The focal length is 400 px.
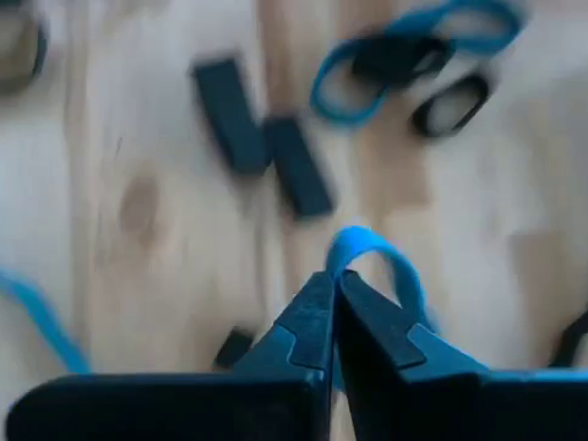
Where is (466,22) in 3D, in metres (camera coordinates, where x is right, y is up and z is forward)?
(0.109, 0.126, 0.249)

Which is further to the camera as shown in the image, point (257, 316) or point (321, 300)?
point (257, 316)

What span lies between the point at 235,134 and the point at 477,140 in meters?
0.143

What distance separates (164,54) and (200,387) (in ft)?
0.680

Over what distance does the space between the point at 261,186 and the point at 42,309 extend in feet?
0.362

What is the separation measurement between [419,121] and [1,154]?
20.7 cm

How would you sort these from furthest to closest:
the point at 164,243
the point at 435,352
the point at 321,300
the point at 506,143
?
the point at 506,143, the point at 164,243, the point at 321,300, the point at 435,352

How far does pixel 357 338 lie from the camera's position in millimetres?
77

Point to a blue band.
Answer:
(373,260)

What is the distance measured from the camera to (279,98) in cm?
21.3

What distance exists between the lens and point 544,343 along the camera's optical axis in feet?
0.694

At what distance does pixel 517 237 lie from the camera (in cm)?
22.3

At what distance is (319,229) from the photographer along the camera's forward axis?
0.202 m

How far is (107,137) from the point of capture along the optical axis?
0.191m

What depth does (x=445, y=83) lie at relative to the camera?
0.235 meters

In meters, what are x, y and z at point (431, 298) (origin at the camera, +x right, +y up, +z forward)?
(0.072, -0.040, 0.205)

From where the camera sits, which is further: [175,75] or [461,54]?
[461,54]

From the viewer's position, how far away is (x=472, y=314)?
20.7 centimetres
